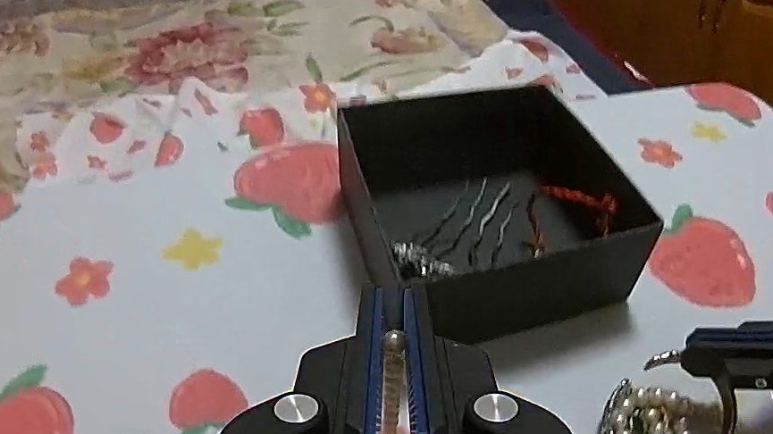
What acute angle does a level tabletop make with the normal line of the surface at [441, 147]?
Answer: 13 deg.
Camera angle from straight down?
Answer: 46 deg.
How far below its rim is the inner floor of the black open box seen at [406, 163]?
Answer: 5.3 centimeters.
